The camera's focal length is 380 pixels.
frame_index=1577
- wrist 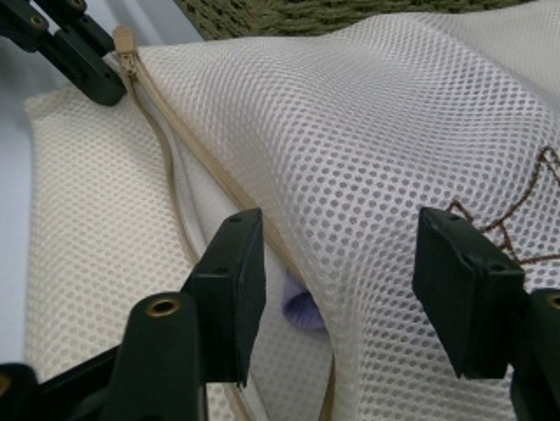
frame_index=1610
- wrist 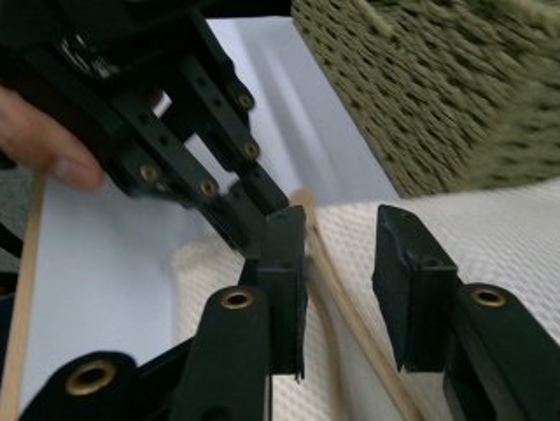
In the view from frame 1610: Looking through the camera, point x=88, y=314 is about 17.8 cm away.
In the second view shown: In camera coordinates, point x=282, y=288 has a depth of 6.9 cm.
